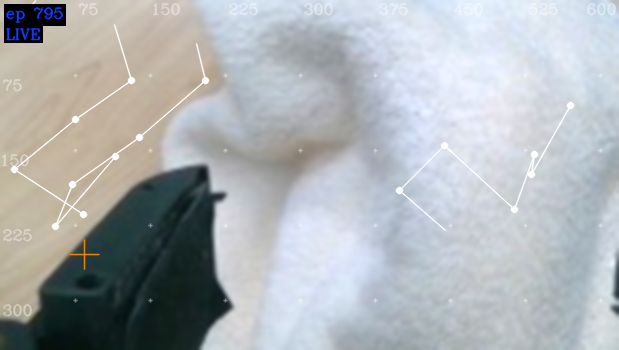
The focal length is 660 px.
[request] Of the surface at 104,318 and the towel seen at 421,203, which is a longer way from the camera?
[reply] towel seen at 421,203
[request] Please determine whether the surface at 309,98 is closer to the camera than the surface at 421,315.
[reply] nope
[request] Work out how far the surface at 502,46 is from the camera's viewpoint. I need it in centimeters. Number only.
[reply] 17.6
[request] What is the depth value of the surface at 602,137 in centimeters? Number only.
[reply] 17.6
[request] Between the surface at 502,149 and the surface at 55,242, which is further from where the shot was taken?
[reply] surface at 55,242
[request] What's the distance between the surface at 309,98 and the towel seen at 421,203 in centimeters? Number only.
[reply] 5.0
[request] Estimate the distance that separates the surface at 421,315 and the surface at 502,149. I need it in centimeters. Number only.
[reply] 4.8
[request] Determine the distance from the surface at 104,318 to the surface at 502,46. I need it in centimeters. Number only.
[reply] 14.0
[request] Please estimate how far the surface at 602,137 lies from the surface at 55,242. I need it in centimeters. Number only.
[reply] 22.3
